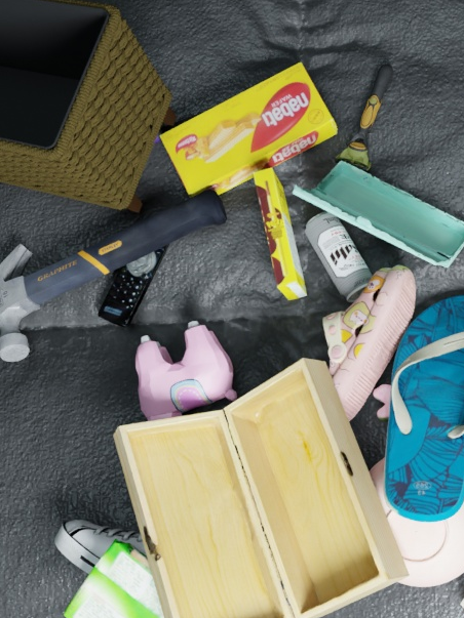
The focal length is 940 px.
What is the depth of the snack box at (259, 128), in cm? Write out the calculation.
Opposite edges: (176, 171), (322, 97)
Real size across the line of sight ≈ 20.2 cm
Apparent size = √((322 − 176)² + (171 − 97)²) = 164 px
Depth = focal length × real size / apparent size = 940 × 20.2 / 164 = 115.8 cm
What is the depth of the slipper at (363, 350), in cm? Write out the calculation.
Opposite edges: (410, 269), (339, 398)
Real size across the line of sight ≈ 16.8 cm
Apparent size = √((410 − 339)² + (398 − 269)²) = 147 px
Depth = focal length × real size / apparent size = 940 × 16.8 / 147 = 107.4 cm
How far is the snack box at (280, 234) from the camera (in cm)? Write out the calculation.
Opposite edges: (265, 169), (294, 299)
Real size across the line of sight ≈ 15.9 cm
Apparent size = √((294 − 265)² + (299 − 169)²) = 133 px
Depth = focal length × real size / apparent size = 940 × 15.9 / 133 = 112.4 cm
